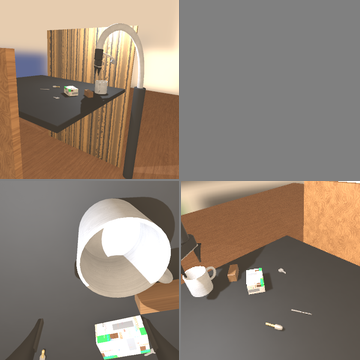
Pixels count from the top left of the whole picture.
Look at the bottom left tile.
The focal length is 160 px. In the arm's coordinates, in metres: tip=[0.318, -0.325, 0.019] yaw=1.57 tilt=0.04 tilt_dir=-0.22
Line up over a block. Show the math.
Block: pixel (163, 297)
Going straight down, the gripper lands at: (91, 289)
Gap right in the picture ≈ 0.111 m
Gap up in the picture ≈ -0.056 m
Picture right, in the arm's axes = (cos(yaw), sin(yaw)) = (cos(1.57), sin(1.57)) = (0.001, 1.000)
Picture up, in the arm's axes = (-sin(yaw), cos(yaw)) = (-1.000, 0.001)
Move = gap right · picture right + gap up · picture up = 0.111 · (0.001, 1.000) + (-0.056) · (-1.000, 0.001) = (0.056, 0.111) m
New position = tip + move = (0.318, -0.325) + (0.056, 0.111) = (0.374, -0.214) m
Length of the move = √(0.056² + 0.111²) = 0.124 m
Lined up before the move (within 0.02 m)? 0.124 ≥ 0.02, so no
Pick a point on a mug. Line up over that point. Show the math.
Mug: pixel (121, 250)
Going straight down, the gripper lands at: (91, 289)
Gap right in the picture ≈ 0.046 m
Gap up in the picture ≈ 0.005 m
Picture right, in the arm's axes = (cos(yaw), sin(yaw)) = (cos(1.57), sin(1.57)) = (0.001, 1.000)
Picture up, in the arm's axes = (-sin(yaw), cos(yaw)) = (-1.000, 0.001)
Move = gap right · picture right + gap up · picture up = 0.046 · (0.001, 1.000) + 0.005 · (-1.000, 0.001) = (-0.005, 0.046) m
New position = tip + move = (0.318, -0.325) + (-0.005, 0.046) = (0.313, -0.279) m
Length of the move = √((-0.005)² + 0.046²) = 0.046 m
Lined up before the move (within 0.02 m)? 0.046 ≥ 0.02, so no
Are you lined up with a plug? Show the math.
Plug: pixel (42, 356)
Going straight down, the gripper lands at: (91, 289)
Gap right in the picture ≈ -0.101 m
Gap up in the picture ≈ -0.273 m
Picture right, in the arm's axes = (cos(yaw), sin(yaw)) = (cos(1.57), sin(1.57)) = (0.001, 1.000)
Picture up, in the arm's axes = (-sin(yaw), cos(yaw)) = (-1.000, 0.001)
Move = gap right · picture right + gap up · picture up = -0.101 · (0.001, 1.000) + (-0.273) · (-1.000, 0.001) = (0.273, -0.101) m
New position = tip + move = (0.318, -0.325) + (0.273, -0.101) = (0.591, -0.426) m
Length of the move = √(0.273² + (-0.101)²) = 0.291 m
Lined up (within 0.02 m)? 0.291 ≥ 0.02, so no
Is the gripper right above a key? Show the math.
Key: pixel (150, 353)
Going straight down, the gripper lands at: (91, 289)
Gap right in the picture ≈ 0.158 m
Gap up in the picture ≈ -0.268 m
Picture right, in the arm's axes = (cos(yaw), sin(yaw)) = (cos(1.57), sin(1.57)) = (0.001, 1.000)
Picture up, in the arm's axes = (-sin(yaw), cos(yaw)) = (-1.000, 0.001)
Move = gap right · picture right + gap up · picture up = 0.158 · (0.001, 1.000) + (-0.268) · (-1.000, 0.001) = (0.268, 0.158) m
New position = tip + move = (0.318, -0.325) + (0.268, 0.158) = (0.586, -0.167) m
Length of the move = √(0.268² + 0.158²) = 0.311 m
Lined up (within 0.02 m)? 0.311 ≥ 0.02, so no
